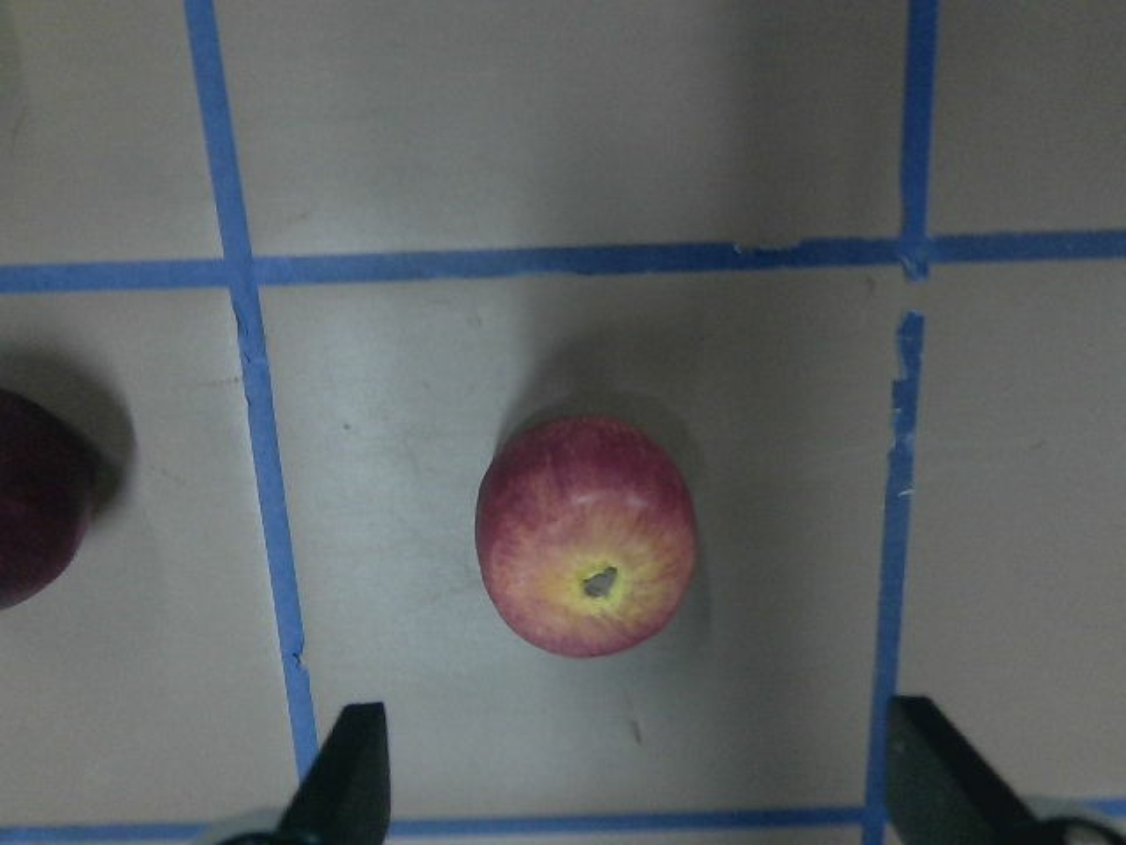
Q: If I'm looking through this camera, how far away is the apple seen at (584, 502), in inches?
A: 9.6 in
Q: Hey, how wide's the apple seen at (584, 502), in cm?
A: 6.9 cm
